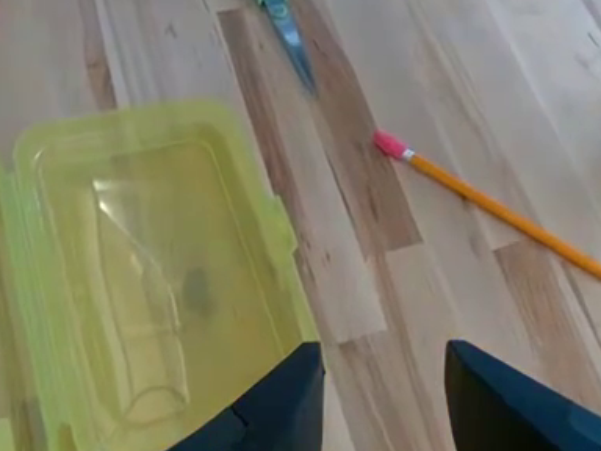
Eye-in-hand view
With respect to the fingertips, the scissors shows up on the left side of the frame.
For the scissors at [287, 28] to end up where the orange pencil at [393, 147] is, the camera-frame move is 8.2 centimetres right, 10.4 centimetres down and 3.4 centimetres back.
